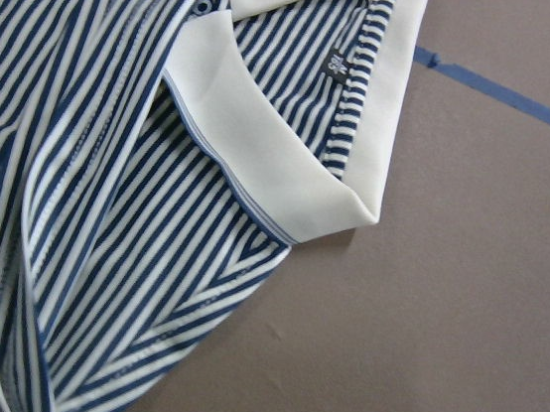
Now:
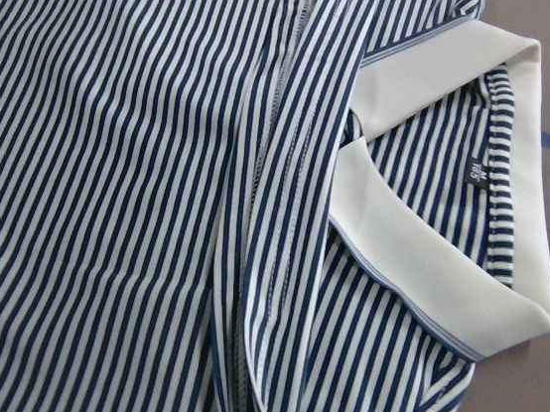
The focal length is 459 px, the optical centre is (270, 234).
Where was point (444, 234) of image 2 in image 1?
[290, 121]
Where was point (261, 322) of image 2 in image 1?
[61, 164]
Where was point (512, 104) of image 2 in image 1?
[391, 7]
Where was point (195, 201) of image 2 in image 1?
[33, 41]
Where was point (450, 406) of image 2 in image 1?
[249, 283]
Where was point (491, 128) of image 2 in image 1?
[364, 27]
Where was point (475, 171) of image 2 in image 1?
[334, 62]
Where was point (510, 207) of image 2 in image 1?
[361, 104]
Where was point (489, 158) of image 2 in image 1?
[355, 55]
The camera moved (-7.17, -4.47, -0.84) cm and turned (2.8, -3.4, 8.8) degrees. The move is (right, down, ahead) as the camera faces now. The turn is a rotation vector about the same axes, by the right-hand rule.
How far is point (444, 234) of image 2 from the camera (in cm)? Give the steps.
Same point in image 1: (290, 121)
Lens distortion: small
Without the rotation = (290, 121) rotated by (-2.8, 3.4, -8.8) degrees = (301, 140)
Shift in x = 301 - 444 = -143 px
Pixels from centre = 301 - 270 = 31 px
Depth = (focal length × move right - pixels from centre × move ahead) / shift = (459 × (-7.17) - 31 × (-0.84)) / (-143) = (-3291.03 - (-26.04)) / (-143) = -3264.99 / (-143) = 22.8 cm
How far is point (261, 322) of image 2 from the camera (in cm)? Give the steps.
Same point in image 1: (61, 164)
Lens distortion: small
Without the rotation = (61, 164) rotated by (-2.8, 3.4, -8.8) degrees = (88, 218)
Shift in x = 88 - 261 = -173 px
Pixels from centre = 88 - 270 = -182 px
Depth = (focal length × move right - pixels from centre × move ahead) / shift = (459 × (-7.17) - (-182) × (-0.84)) / (-173) = (-3291.03 - 152.88) / (-173) = -3443.91 / (-173) = 19.9 cm
